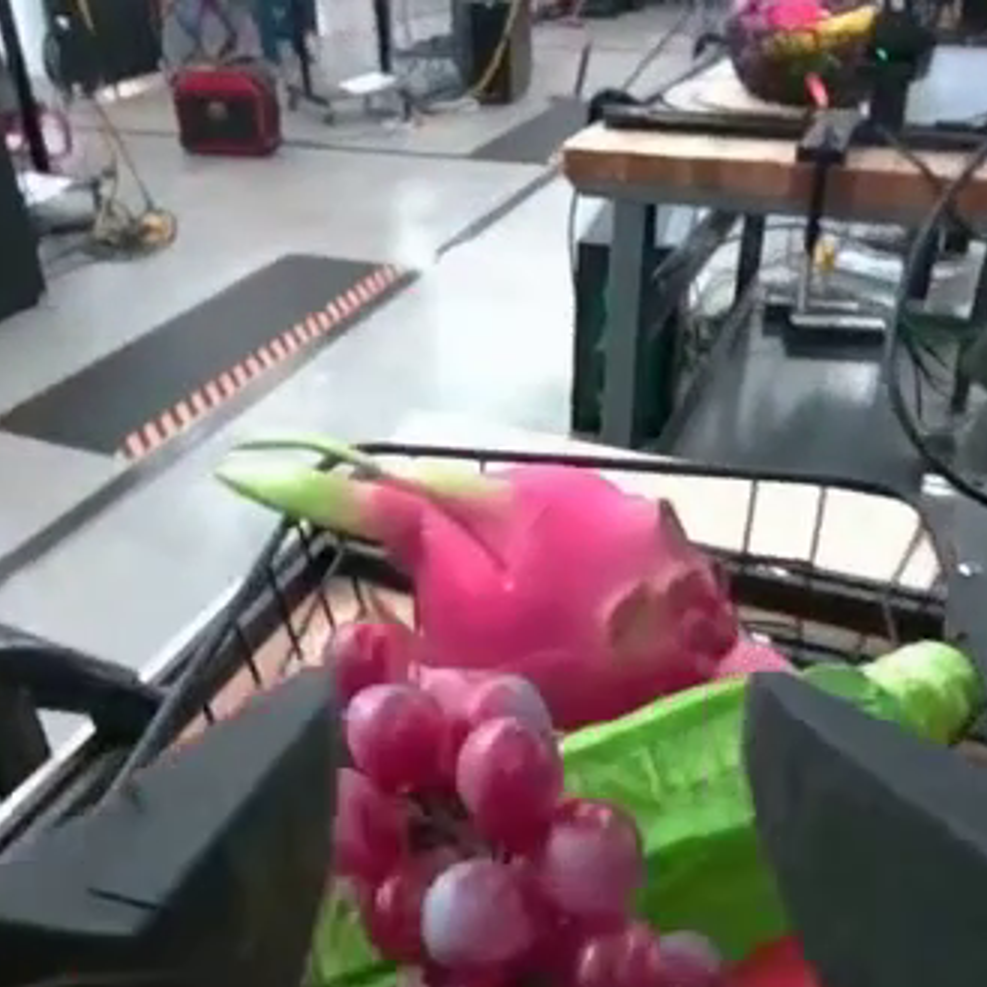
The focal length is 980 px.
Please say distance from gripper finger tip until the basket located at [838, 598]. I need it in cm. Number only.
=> 38.3
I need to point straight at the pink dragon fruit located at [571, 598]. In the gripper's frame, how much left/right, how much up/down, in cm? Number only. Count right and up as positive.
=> [+1.8, -5.6]
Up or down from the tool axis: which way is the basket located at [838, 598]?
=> down
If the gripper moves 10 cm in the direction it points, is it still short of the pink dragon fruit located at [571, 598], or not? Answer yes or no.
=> Yes.
